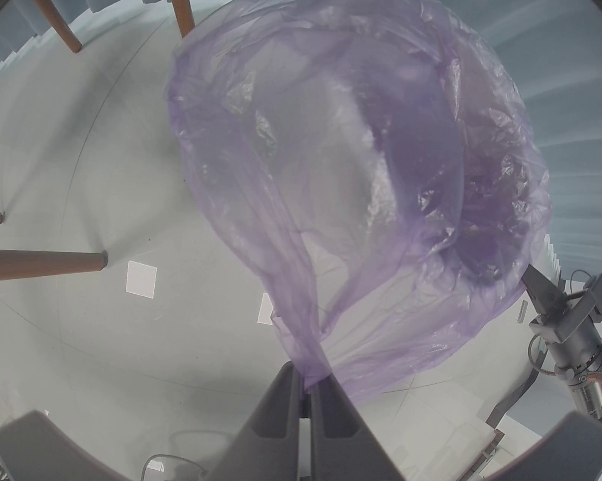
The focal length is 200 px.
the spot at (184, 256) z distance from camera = 0.26 m
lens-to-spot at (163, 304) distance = 0.25 m
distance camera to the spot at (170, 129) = 0.25 m
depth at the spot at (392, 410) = 0.37 m
